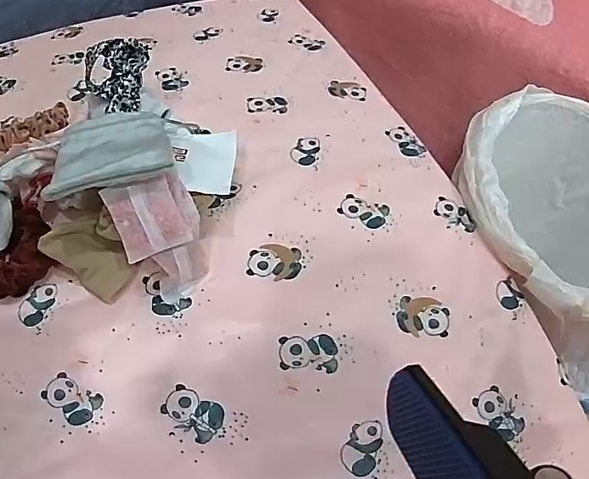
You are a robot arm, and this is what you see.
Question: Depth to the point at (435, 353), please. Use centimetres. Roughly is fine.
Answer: about 30 centimetres

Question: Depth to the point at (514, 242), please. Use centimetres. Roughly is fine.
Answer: about 33 centimetres

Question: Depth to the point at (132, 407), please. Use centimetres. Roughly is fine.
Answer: about 27 centimetres

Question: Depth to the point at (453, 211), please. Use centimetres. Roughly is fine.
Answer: about 37 centimetres

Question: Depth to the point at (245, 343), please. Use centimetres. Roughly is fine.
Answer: about 30 centimetres

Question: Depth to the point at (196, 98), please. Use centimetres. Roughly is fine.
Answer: about 43 centimetres

